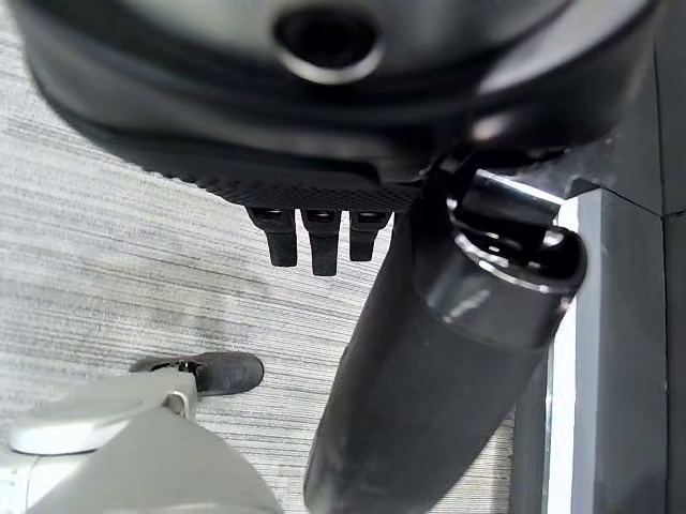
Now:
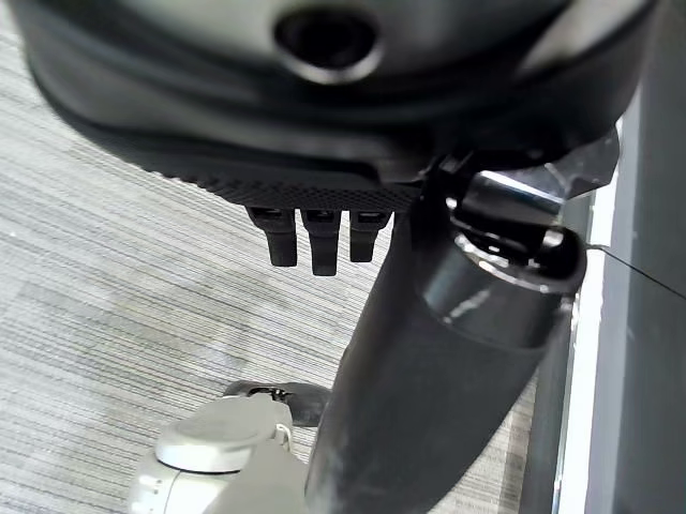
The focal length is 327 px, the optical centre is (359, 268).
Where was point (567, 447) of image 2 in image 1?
[556, 358]
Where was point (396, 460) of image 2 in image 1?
on the gripper
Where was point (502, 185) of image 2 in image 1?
on the gripper
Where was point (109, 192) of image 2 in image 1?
[67, 171]
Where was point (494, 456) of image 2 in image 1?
hidden
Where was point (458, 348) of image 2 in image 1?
on the gripper
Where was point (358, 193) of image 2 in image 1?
on the gripper
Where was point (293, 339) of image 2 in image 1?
[291, 299]
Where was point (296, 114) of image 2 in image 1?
on the gripper
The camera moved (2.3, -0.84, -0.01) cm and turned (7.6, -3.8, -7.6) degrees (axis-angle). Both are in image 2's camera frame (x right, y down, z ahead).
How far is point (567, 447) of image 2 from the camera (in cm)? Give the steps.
Match in image 1: (556, 358)
Lens distortion: small
With the camera's turn undone = (556, 358) rotated by (-7.6, 3.8, 7.6) degrees = (580, 442)
Disparity in x = 580 − 567 = 13 px
Pixels from centre = 580 − 359 = 221 px
Depth = (focal length × move right − pixels from centre × move ahead) ÷ disparity = (327 × 2.3 − 221 × (-0.01)) ÷ 13 = (752.1 − (-2.21)) ÷ 13 = 754.31 ÷ 13 = 58.0 cm
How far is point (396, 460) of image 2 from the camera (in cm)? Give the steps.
Match in image 1: it moves with the camera, so can't triangulate
Estimated depth ≈ 9.0 cm
